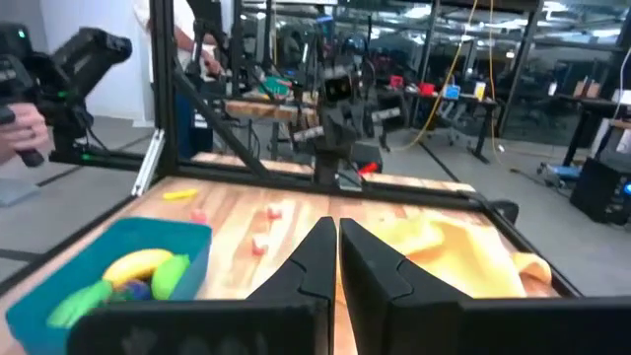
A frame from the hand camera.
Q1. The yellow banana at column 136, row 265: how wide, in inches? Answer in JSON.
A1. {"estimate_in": 1.3}

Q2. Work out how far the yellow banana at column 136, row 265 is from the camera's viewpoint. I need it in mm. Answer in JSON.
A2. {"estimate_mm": 384}

